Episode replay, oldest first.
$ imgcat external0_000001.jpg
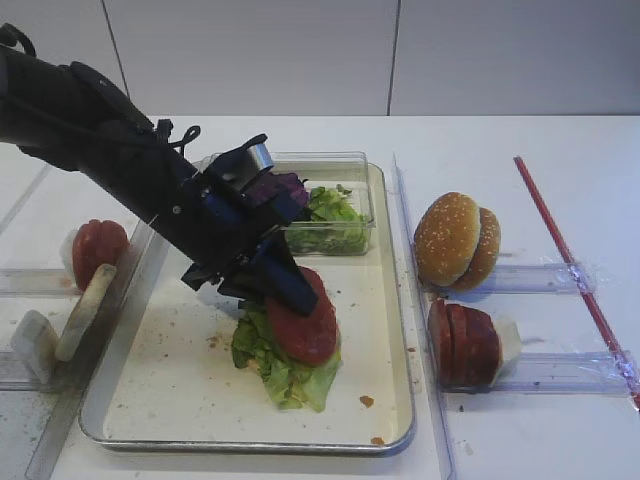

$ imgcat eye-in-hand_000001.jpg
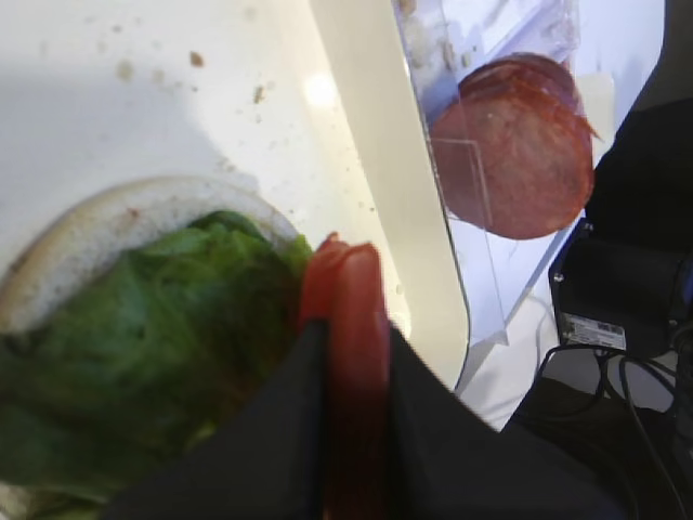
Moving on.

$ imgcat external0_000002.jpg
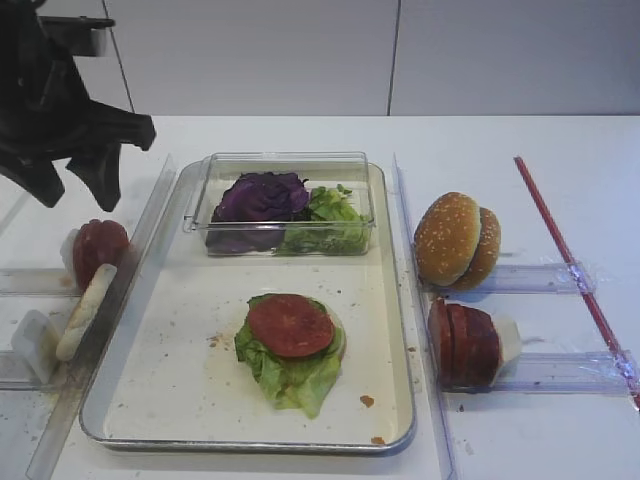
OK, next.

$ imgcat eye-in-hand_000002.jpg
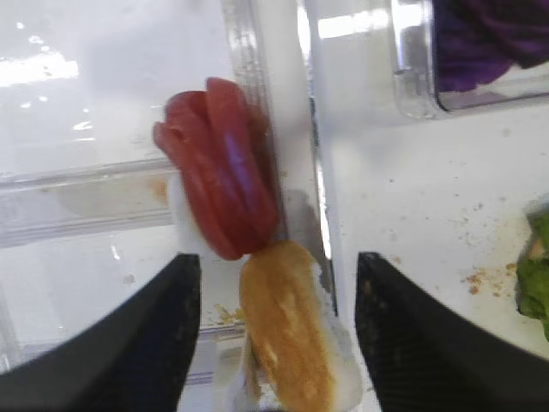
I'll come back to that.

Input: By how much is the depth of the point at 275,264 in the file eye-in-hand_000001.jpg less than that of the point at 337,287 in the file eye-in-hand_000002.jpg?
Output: 4.2 inches
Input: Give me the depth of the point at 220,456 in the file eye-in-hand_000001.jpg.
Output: 2.6 inches
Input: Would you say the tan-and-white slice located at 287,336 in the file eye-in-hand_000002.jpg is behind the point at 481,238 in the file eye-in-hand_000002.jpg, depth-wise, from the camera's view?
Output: no
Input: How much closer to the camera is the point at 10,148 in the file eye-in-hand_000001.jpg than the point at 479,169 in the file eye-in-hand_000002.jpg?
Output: 4.7 inches
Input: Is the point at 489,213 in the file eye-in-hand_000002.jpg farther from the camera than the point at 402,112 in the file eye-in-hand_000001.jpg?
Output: yes
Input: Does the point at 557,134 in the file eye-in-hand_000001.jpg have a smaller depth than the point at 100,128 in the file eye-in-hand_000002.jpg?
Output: yes
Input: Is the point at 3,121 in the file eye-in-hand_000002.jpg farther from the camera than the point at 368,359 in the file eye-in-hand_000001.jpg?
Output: yes
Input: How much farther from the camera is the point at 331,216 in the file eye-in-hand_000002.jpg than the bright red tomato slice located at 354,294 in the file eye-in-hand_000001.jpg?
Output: 5.3 inches
